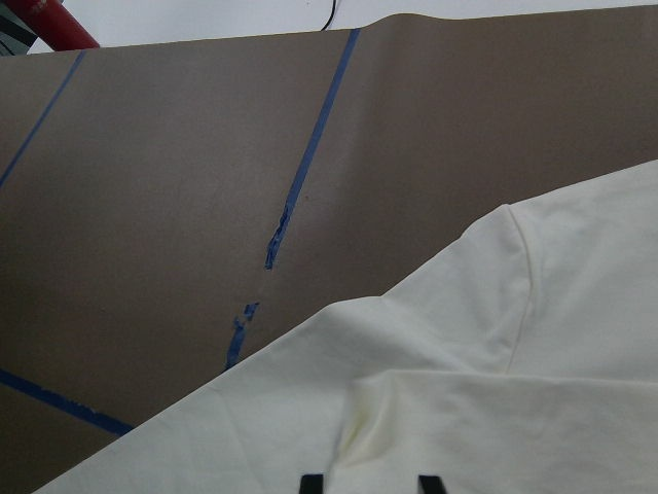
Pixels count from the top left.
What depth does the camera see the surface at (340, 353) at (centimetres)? 31.6 cm
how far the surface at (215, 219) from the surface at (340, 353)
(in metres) 0.172 m
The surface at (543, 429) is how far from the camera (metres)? 0.256 m
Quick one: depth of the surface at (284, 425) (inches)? 12.1 in
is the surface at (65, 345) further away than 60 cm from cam No
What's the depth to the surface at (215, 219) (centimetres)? 41.3 cm
